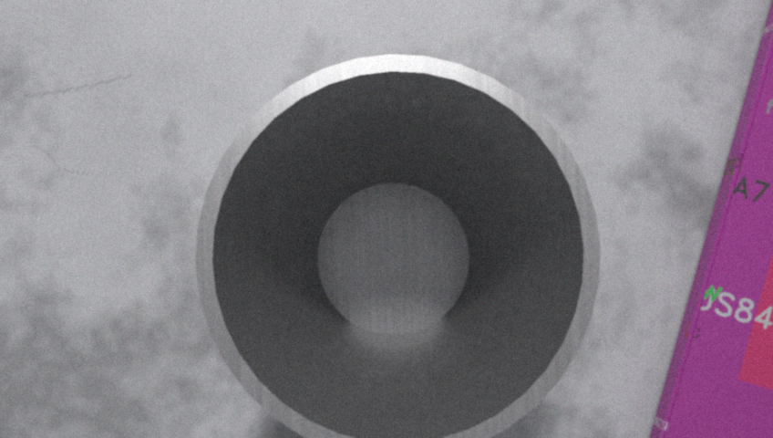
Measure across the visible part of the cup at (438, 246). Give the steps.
Real span ≈ 7.2 cm
Endpoints: (197, 246), (600, 246)
Span in the image = 600 - 197 = 403 px
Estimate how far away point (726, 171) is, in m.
0.26
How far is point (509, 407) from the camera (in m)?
0.15
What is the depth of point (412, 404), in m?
0.18
